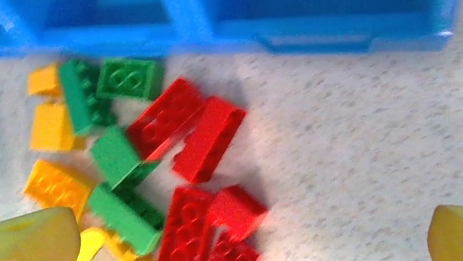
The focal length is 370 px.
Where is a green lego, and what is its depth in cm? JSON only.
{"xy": [89, 112], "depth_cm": 29.8}
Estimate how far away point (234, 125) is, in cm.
27.8
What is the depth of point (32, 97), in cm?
36.0
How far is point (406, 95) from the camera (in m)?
0.252
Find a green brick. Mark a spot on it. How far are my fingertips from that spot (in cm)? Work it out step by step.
Where the fingertips would meet: pixel (252, 225), depth ~ 9.3 cm
Green brick: pixel (142, 235), depth ~ 26.3 cm
Ahead = object depth - fingertip depth = 26.3 - 9.3 = 17.0 cm
Right of the fingertips ~ -7.6 cm
Down from the fingertips ~ 7.0 cm
Total distance = sqrt(ahead**2 + right**2 + down**2) = sqrt(17.0**2 + (-7.6)**2 + 7.0**2) = 19.9 cm
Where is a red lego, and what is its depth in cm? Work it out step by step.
Position in the image: (206, 143)
Edge pixels: (186, 179), (228, 102)
Span in pixels = sqrt((228 - 186)**2 + (179 - 102)**2) = 88 px
True span ~ 6.2 cm
Depth = focal length * true span / span in pixels = 370 * 6.2 / 88 = 26.1 cm
